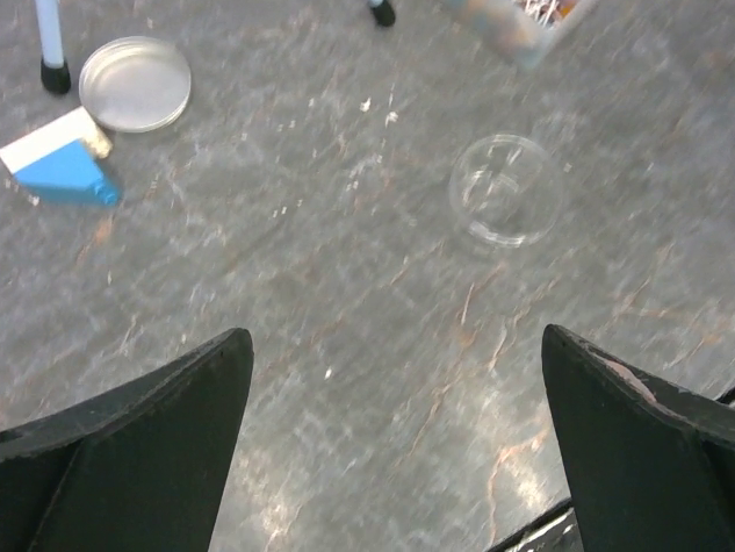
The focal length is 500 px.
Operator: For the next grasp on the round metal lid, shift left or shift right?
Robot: Left.
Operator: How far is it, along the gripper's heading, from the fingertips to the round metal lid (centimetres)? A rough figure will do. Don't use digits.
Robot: Thirty centimetres.
